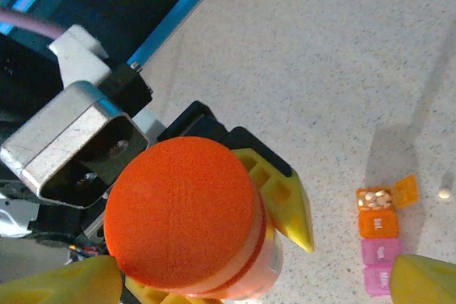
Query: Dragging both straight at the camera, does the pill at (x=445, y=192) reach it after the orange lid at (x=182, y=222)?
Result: yes
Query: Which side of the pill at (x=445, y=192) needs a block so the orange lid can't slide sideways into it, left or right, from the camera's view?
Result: left
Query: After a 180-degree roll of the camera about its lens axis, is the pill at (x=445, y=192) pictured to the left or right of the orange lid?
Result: left
